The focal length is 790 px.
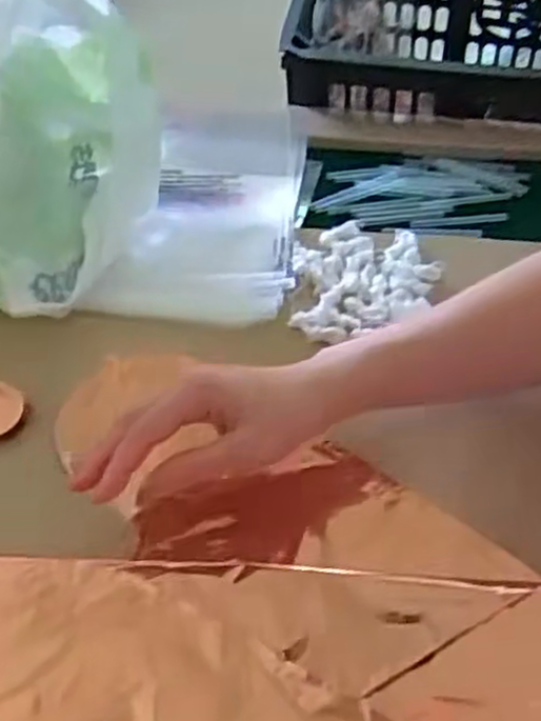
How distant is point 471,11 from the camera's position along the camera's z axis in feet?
3.040

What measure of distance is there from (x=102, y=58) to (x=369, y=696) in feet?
1.648

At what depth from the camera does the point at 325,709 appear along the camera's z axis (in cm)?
42.5

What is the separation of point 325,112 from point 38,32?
25.7 cm

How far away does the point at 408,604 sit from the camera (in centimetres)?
45.4

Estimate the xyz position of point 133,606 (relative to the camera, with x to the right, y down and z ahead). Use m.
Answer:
(-0.076, 0.136, 0.455)

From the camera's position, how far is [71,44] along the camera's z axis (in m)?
0.613

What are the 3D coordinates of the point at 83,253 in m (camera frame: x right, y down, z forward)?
(-0.139, -0.081, 0.600)

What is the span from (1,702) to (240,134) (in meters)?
0.472

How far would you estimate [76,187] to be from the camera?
0.626 meters

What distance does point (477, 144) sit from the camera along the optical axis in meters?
0.691

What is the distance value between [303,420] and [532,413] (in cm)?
16.5

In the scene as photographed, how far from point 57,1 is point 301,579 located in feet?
1.471

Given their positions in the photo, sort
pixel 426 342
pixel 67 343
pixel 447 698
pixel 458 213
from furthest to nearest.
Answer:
pixel 458 213, pixel 67 343, pixel 426 342, pixel 447 698

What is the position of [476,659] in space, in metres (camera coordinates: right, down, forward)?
(0.113, 0.164, 0.438)

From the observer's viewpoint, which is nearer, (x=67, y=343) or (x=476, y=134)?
(x=67, y=343)

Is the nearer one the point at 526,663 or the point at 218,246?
the point at 526,663

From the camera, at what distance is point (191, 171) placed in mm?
665

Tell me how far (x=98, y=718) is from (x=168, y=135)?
45.7cm

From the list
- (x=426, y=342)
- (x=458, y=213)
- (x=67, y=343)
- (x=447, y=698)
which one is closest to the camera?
(x=447, y=698)

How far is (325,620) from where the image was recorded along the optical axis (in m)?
0.449

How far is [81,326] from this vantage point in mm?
578

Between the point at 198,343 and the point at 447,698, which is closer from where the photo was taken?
the point at 447,698
